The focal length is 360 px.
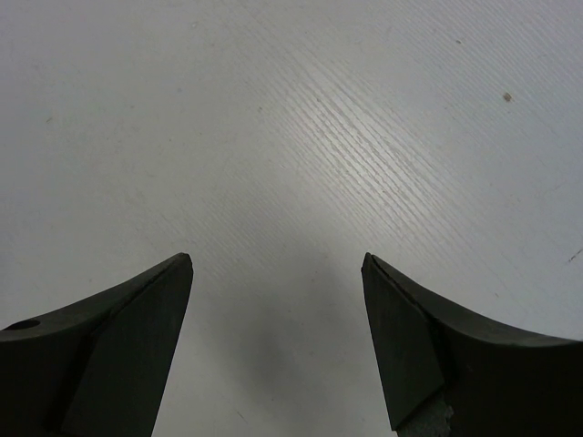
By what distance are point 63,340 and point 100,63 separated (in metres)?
0.309

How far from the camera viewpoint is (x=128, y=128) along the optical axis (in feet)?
0.984

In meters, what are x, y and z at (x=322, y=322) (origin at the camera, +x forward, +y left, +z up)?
(0.284, -0.025, -0.079)

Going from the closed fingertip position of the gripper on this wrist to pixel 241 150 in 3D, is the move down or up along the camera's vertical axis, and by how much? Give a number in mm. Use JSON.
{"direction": "up", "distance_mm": 76}

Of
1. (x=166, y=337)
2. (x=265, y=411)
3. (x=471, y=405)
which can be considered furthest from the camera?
(x=265, y=411)

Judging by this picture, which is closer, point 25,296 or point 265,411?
point 265,411

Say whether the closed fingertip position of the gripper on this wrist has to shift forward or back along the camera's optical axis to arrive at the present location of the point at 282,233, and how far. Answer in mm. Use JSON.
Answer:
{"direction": "forward", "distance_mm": 137}

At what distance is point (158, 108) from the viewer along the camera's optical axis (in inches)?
11.67

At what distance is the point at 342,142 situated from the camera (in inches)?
10.96

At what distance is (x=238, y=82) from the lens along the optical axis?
288 mm

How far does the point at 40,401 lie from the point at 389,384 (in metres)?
0.091

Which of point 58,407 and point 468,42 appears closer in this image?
point 58,407

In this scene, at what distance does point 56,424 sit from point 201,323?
232 mm

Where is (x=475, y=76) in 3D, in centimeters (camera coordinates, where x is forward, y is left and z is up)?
(26.5, -13.8, 11.0)

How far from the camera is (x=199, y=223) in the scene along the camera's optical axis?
294mm

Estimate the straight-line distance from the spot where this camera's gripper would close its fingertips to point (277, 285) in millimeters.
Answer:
142

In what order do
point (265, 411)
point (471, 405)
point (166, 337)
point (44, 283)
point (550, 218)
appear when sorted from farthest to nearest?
point (44, 283)
point (265, 411)
point (550, 218)
point (166, 337)
point (471, 405)

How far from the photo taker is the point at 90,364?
7.5 cm

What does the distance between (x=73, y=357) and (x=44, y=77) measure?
0.333m

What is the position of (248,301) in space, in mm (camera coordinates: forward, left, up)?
(291, 35, -63)

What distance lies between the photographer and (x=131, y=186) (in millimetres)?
301

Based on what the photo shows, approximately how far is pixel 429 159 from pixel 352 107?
71 mm

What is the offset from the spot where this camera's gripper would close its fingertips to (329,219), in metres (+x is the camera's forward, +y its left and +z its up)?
(0.132, -0.036, 0.020)

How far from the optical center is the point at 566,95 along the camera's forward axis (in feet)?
0.846

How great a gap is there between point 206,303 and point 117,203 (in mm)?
115

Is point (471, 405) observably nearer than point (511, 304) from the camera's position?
Yes

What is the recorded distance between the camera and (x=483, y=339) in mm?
65
